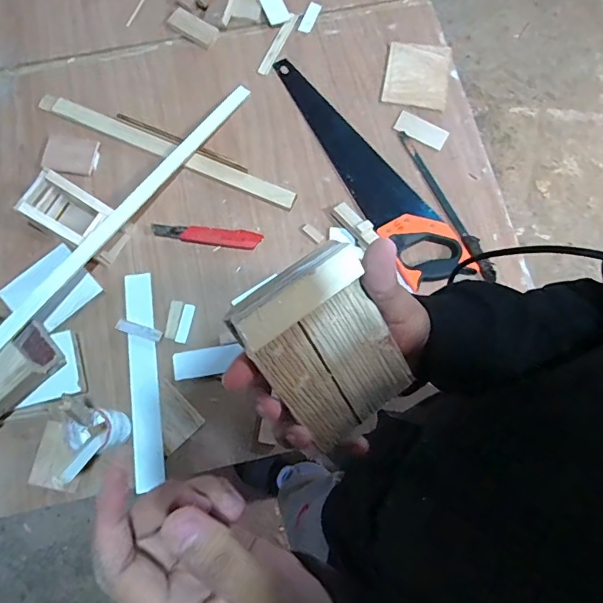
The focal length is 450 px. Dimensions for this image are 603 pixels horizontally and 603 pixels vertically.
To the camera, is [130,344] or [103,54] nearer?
[130,344]

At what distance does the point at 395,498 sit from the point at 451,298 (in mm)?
231

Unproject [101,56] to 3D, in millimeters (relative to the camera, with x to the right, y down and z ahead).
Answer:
(-385, -474, 875)

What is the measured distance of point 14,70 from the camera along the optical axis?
86.4 cm

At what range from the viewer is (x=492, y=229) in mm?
781

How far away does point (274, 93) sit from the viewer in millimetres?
844

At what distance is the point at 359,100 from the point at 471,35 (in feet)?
4.18

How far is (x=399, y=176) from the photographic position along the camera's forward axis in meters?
0.80

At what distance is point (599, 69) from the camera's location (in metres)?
1.73

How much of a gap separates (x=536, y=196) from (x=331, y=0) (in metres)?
1.07

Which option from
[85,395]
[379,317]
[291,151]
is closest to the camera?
[379,317]

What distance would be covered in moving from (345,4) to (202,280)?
632 mm

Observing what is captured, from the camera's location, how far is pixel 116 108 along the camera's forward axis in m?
0.83

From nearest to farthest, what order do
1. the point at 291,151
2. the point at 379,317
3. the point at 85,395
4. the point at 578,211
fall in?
the point at 379,317 → the point at 85,395 → the point at 291,151 → the point at 578,211

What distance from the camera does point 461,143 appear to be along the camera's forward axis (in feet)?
2.68

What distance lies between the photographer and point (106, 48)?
0.89m

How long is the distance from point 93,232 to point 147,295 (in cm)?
12.9

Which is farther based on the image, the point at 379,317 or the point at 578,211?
the point at 578,211

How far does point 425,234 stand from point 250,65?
469 millimetres

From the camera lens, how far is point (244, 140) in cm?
82.0

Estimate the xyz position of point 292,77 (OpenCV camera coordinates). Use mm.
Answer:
(-17, -421, 852)

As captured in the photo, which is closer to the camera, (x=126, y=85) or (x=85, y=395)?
(x=85, y=395)

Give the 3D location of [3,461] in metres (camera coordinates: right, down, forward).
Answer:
(-0.451, 0.241, 0.684)
